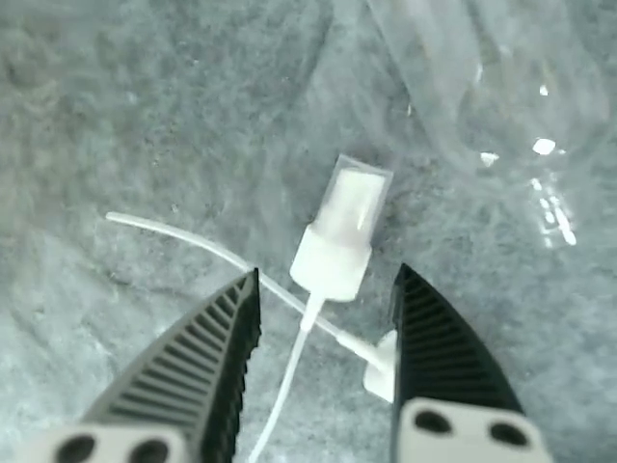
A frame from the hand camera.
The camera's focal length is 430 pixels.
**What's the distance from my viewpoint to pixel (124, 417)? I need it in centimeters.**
7.9 centimeters from the camera.

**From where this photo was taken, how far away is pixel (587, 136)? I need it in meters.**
0.135 meters from the camera.

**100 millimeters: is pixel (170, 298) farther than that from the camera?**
Yes.

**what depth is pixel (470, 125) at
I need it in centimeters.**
I'd estimate 13.8 centimeters.

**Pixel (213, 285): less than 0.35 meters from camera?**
Yes.

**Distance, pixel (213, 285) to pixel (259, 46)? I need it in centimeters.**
It's about 8.5 centimeters.

